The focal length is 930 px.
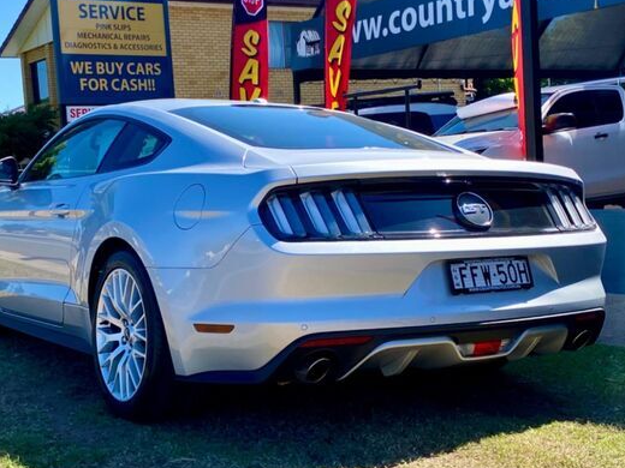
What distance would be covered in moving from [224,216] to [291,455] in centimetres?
103

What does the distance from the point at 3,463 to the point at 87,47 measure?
31.4 feet

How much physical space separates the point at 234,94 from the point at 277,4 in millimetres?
14282

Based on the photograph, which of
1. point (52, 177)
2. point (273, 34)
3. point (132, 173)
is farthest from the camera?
point (273, 34)

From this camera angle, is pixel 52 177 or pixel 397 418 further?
pixel 52 177

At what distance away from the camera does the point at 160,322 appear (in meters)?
4.05

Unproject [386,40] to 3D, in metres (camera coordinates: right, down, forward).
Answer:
(1.06, -2.80, 13.44)

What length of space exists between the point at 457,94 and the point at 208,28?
296 inches

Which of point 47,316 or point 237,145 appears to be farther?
point 47,316

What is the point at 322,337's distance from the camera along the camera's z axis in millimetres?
3669

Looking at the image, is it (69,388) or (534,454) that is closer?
(534,454)

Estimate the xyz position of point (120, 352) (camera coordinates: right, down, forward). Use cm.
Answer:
(-91, 56, 435)

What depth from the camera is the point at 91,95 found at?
12.5m

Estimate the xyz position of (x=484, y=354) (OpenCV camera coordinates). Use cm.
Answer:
(76, 53, 408)

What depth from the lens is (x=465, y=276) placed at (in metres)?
3.95

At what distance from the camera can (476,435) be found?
4.03m

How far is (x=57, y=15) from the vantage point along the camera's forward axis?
12233 millimetres

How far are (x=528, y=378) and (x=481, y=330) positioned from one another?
48.2 inches

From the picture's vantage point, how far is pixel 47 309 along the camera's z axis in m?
5.20

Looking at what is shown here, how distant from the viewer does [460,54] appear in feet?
56.9

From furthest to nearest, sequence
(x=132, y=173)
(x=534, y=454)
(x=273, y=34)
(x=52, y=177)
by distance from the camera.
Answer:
(x=273, y=34), (x=52, y=177), (x=132, y=173), (x=534, y=454)

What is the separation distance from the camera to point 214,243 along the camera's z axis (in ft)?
12.5

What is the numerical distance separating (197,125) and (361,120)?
1.15 meters
